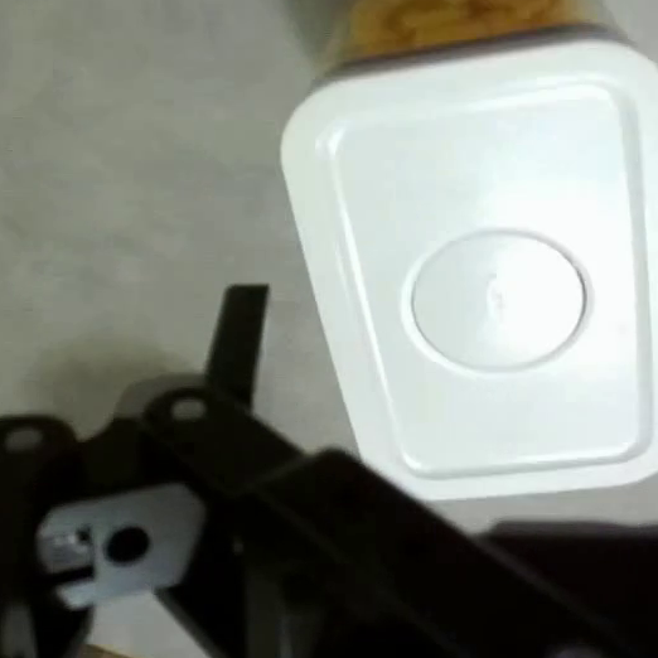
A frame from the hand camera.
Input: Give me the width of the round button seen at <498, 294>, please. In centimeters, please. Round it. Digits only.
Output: 5
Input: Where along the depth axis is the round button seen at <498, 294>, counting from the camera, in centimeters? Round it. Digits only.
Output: 27
